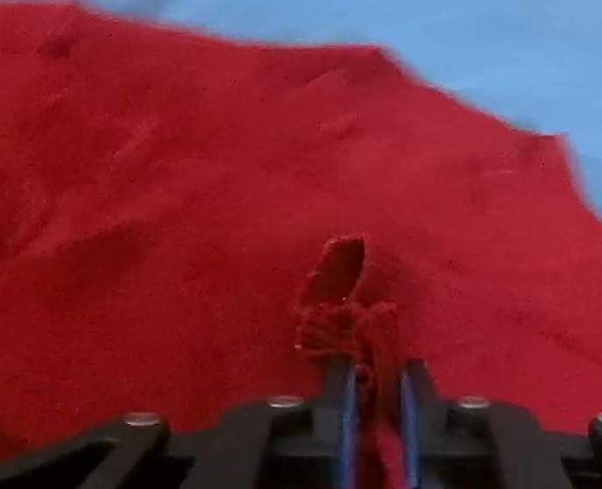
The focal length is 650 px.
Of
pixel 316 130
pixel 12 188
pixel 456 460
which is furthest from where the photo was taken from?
pixel 316 130

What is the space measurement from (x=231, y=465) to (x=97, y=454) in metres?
0.02

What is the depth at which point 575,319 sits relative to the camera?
209 millimetres

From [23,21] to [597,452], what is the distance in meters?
0.28

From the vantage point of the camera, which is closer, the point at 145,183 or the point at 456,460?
the point at 456,460

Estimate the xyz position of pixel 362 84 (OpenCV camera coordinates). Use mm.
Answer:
(26, -70, 280)

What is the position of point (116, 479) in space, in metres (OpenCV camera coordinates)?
(-0.023, 0.029, 0.075)

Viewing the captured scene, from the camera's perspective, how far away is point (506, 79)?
314mm

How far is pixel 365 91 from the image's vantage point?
0.915ft

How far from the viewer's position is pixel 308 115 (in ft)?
0.86

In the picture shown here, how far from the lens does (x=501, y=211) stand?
0.24m

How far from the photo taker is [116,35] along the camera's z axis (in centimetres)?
27.2

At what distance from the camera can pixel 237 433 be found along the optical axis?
0.09m

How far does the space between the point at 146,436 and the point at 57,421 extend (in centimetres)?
7.8

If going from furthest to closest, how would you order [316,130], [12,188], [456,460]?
[316,130]
[12,188]
[456,460]

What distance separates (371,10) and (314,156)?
0.12 meters

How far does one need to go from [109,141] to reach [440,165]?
129mm

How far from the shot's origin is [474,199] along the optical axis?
247mm

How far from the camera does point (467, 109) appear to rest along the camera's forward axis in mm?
282

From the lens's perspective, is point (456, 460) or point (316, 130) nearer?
point (456, 460)

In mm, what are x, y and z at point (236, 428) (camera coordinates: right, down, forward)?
(-10, 26, 90)

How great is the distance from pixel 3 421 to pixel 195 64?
172 mm
